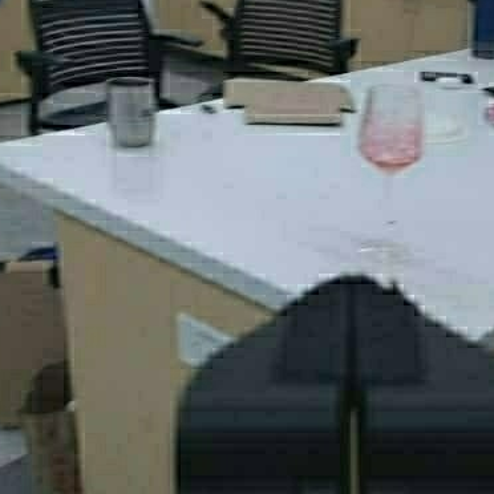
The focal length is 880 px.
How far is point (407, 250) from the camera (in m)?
1.12
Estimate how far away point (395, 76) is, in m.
2.04
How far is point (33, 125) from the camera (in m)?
2.48
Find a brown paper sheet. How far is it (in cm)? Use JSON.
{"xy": [288, 100], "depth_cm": 174.0}
